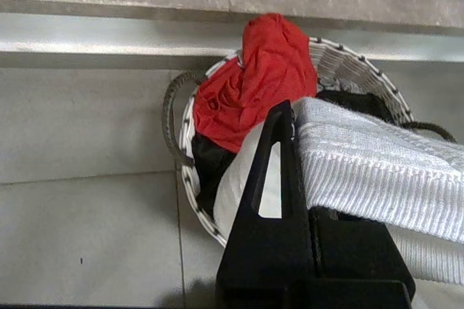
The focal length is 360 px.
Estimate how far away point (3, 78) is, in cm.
70.8
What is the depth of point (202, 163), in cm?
50.8
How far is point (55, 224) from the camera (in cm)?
67.3
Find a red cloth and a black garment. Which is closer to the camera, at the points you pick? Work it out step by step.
Red cloth: at (238, 95), depth ~ 50.6 cm
Black garment: at (365, 104), depth ~ 60.8 cm
Depths: 50.6 < 60.8
Answer: red cloth
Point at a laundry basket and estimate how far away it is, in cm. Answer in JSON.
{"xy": [348, 73], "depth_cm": 64.0}
